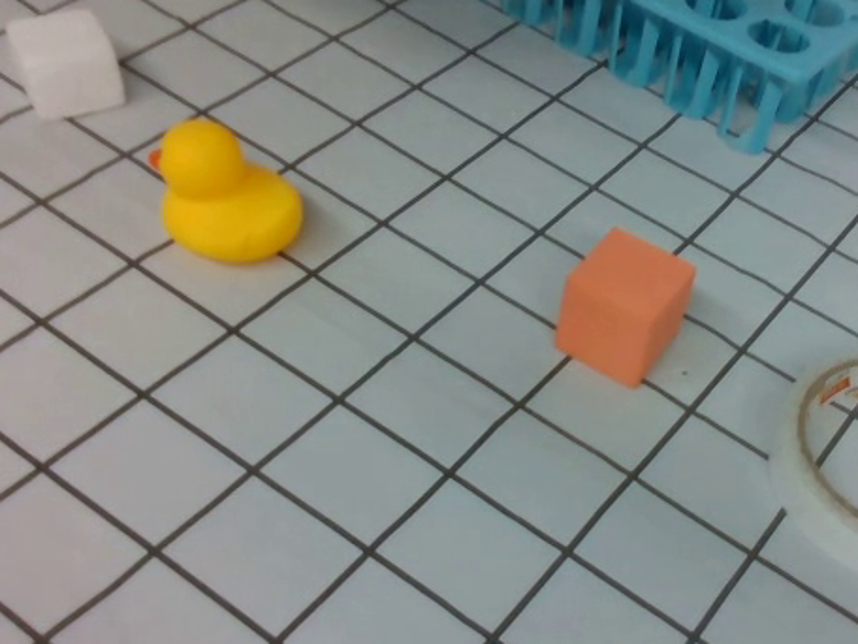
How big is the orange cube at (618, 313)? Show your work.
True size ≈ 5.0 cm
Endpoints: (592, 366), (653, 245)
Apparent size = √((653 - 592)² + (366 - 245)²) = 136 px
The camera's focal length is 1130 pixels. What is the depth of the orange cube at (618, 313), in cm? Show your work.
Depth = focal length · true size / apparent size = 1130 · 5.0 / 136 = 41.5 cm
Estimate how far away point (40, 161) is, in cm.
45.1
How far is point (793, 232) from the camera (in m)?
0.493
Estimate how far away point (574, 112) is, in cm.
52.3
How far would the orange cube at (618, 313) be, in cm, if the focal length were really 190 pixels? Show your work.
Depth = focal length · true size / apparent size = 190 · 5.0 / 136 = 7.0 cm
